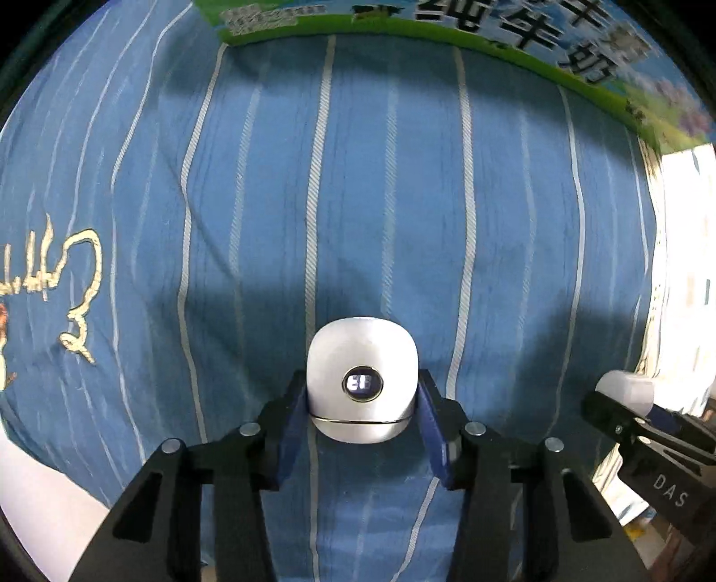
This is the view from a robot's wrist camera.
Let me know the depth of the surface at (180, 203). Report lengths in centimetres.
~11.8 cm.
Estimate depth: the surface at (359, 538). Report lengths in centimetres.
~14.4 cm.
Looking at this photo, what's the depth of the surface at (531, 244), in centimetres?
~11.4 cm.
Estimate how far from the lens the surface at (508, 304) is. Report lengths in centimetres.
~11.9 cm.
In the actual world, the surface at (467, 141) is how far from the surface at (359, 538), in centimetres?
~25.5 cm.
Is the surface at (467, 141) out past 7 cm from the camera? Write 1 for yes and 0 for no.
1
